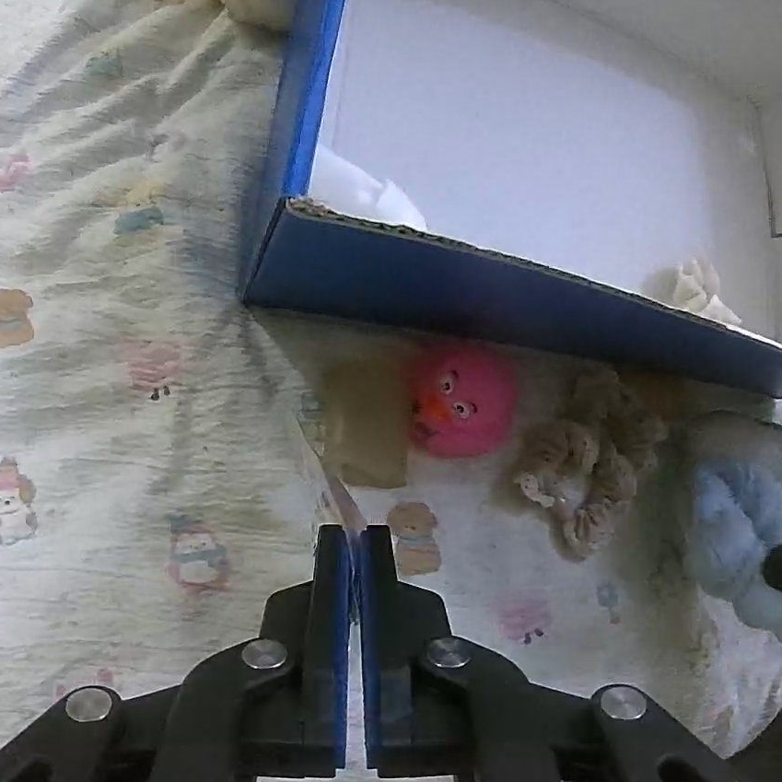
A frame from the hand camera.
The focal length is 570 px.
The camera sees the light blue plush at a depth of nine inches.
The straight-line distance between the light blue plush at column 743, row 510 and the pink round toy at column 461, row 385 is seven inches.
The photo places the pink round toy at a depth of eight inches.
